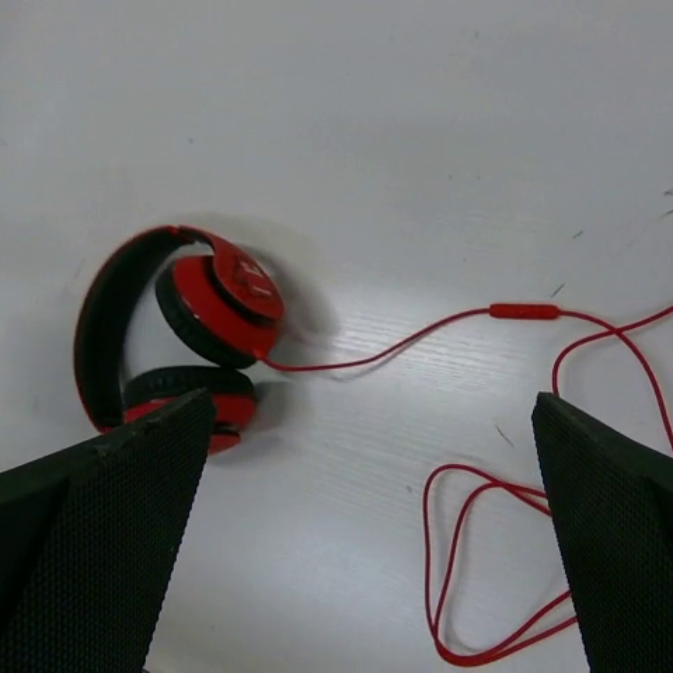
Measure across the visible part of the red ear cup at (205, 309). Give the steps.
True size ≈ 8.2 cm
Opposite edges: (166, 270), (256, 358)
Apparent size = sqrt((256 - 166)^2 + (358 - 270)^2) = 126 px
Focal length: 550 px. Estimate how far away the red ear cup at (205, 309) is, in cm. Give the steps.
Depth = focal length * true size / apparent size = 550 * 8.2 / 126 = 35.8 cm
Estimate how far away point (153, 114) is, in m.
0.50
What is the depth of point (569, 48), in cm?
35.9
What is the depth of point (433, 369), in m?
0.37
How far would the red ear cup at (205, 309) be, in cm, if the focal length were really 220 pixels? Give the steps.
Depth = focal length * true size / apparent size = 220 * 8.2 / 126 = 14.3 cm
